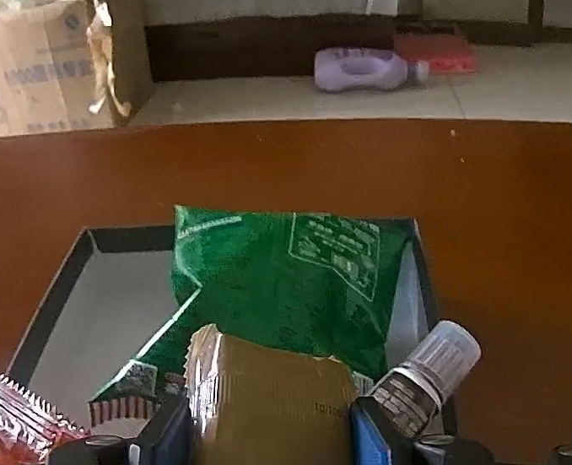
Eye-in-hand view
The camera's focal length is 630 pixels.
1. Determine whether the tan packet or the point at (256, 175) is closer to the camera. Answer in a sentence.
The tan packet is in front.
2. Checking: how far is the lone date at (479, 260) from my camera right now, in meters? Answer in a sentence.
I don't see a lone date.
3. At which pixel can you see a green bag, and how far away, in meters?
(285, 278), 0.228 meters
